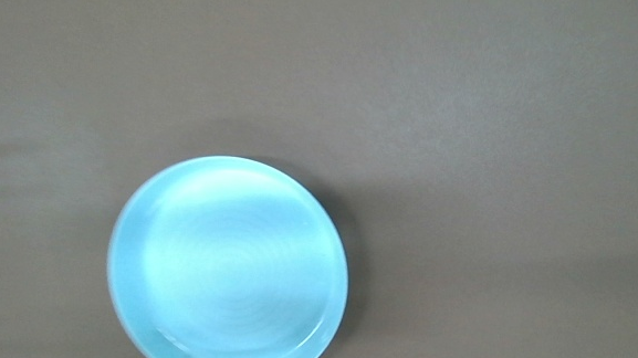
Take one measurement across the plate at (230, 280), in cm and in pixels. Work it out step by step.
Real span ≈ 19.1 cm
Opposite edges: (108, 274), (347, 274)
Apparent span = 347 - 108 = 239 px
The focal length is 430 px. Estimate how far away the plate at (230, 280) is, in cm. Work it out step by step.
Depth = focal length · real span / apparent span = 430 · 19.1 / 239 = 34.4 cm
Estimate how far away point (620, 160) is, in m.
0.31
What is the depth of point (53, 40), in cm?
33.1
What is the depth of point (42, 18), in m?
0.33
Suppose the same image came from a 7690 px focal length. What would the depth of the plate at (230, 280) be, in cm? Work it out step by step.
Depth = focal length · real span / apparent span = 7690 · 19.1 / 239 = 614.6 cm
